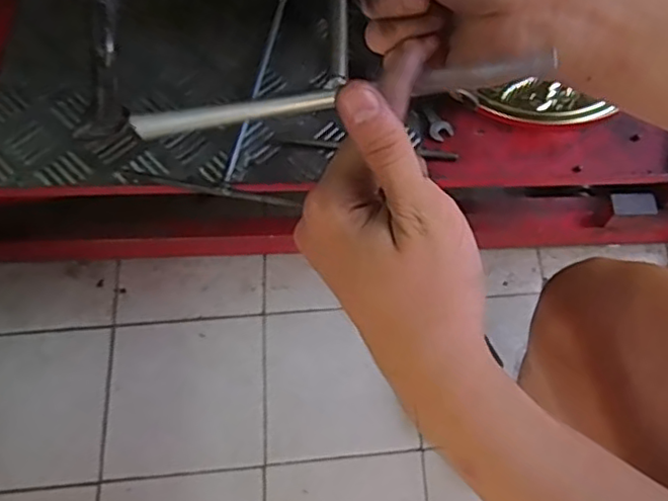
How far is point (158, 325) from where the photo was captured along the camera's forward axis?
90.1cm

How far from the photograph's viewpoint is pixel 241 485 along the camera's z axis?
0.81 meters

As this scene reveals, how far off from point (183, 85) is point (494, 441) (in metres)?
0.52

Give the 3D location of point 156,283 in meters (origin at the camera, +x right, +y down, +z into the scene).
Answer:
(-0.241, 0.047, 0.922)

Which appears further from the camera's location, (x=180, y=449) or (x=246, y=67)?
(x=180, y=449)

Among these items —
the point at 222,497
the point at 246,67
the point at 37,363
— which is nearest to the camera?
the point at 246,67

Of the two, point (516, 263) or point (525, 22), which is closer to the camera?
point (525, 22)

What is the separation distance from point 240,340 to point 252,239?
0.455 ft

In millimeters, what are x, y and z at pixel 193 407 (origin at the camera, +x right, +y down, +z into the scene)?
(-179, 206, 861)

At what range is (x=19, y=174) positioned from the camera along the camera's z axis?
0.62 m

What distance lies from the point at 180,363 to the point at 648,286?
0.68 meters

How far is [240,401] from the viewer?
2.815ft

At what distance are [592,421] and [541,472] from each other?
10.0cm

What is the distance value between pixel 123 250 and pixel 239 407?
0.876ft

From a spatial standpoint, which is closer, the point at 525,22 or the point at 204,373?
the point at 525,22

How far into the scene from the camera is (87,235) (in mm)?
895

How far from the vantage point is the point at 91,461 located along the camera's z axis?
83.5 cm

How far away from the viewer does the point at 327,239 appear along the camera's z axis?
10.02 inches

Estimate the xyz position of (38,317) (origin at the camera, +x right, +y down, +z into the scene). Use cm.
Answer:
(-38.8, 9.0, 91.2)

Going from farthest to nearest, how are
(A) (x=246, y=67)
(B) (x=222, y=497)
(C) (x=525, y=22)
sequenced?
1. (B) (x=222, y=497)
2. (A) (x=246, y=67)
3. (C) (x=525, y=22)

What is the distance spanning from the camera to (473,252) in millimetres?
241

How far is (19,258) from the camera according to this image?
36.60 inches
